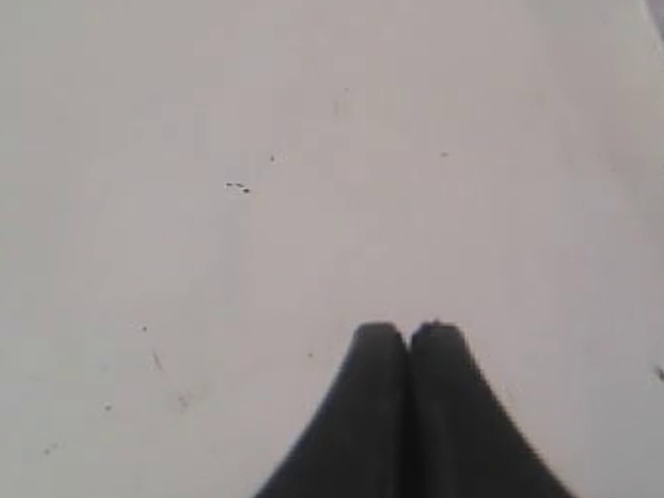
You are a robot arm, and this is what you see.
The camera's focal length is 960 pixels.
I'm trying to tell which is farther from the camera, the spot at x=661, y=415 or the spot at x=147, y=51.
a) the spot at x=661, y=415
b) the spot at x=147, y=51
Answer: b)
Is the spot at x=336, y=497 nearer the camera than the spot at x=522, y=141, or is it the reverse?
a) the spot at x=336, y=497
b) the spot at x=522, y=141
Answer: a)
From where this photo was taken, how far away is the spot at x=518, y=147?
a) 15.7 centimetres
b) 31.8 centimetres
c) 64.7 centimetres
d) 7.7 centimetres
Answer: b)
